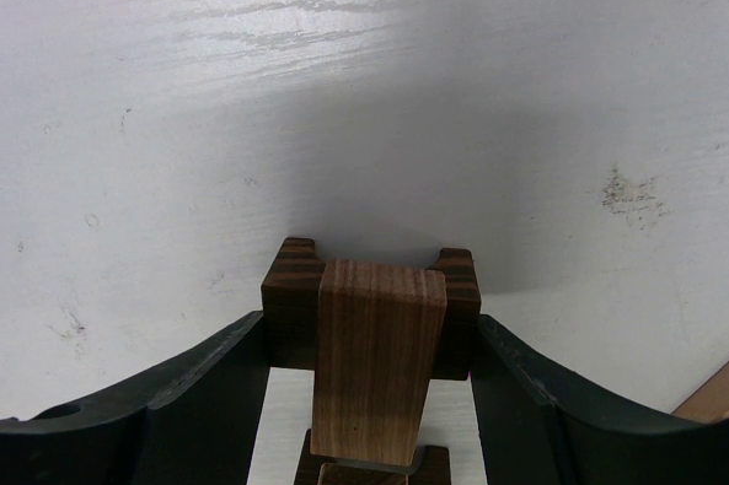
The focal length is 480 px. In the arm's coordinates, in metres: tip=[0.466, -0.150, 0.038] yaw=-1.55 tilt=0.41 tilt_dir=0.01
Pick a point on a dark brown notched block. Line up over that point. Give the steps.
Dark brown notched block: at (290, 286)
Spot straight below the gripper: (371, 323)
Gap right in the image ≈ -0.021 m
Gap up in the image ≈ 0.019 m
Image right, in the arm's axes = (cos(yaw), sin(yaw)) = (cos(-1.55), sin(-1.55)) = (0.021, -1.000)
Image up, in the arm's axes = (-sin(yaw), cos(yaw)) = (1.000, 0.021)
Move = gap right * image right + gap up * image up = -0.021 * (0.021, -1.000) + 0.019 * (1.000, 0.021) = (0.019, 0.021) m
Target = tip + move = (0.466, -0.150) + (0.019, 0.021) = (0.485, -0.129) m
Distance to move = sqrt(0.019^2 + 0.021^2) = 0.028 m
Lined up to begin with (within 0.02 m)? 0.028 >= 0.02, so no
